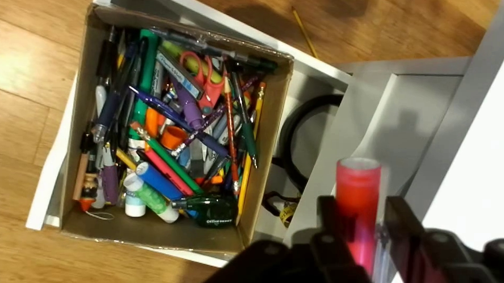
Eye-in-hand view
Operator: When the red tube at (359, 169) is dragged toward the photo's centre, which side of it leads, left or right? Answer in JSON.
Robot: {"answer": "left"}
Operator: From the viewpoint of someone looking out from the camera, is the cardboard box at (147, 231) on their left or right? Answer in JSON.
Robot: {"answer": "left"}
